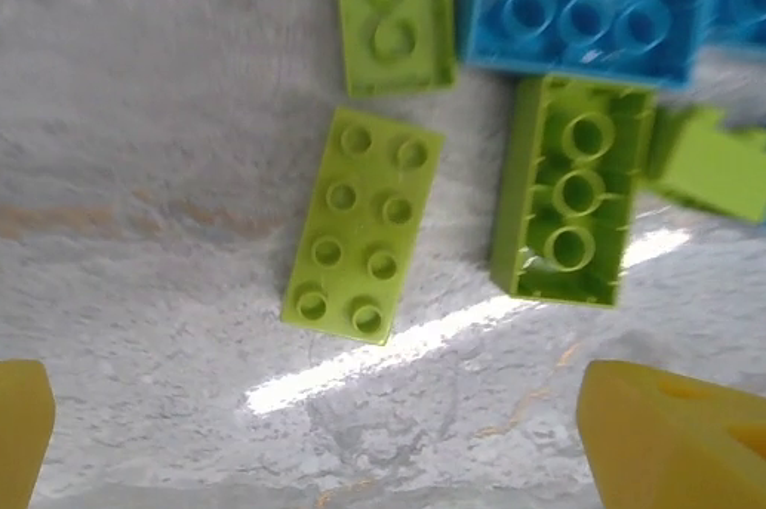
Relative to the end effector, the lime green lego at (378, 166) falls on the right.
Right now, the lime brick at (572, 170) is 107 millimeters from the gripper tips.
For pointing at the blue block at (540, 12), the required shift in the wrist image is up.
The estimated depth of the lime green lego at (378, 166) from the camera is 164 millimeters.
Viewed through the wrist-mounted camera, the lime green lego at (378, 166) is displaced vertically from the gripper's boresight by 3 millimeters up.
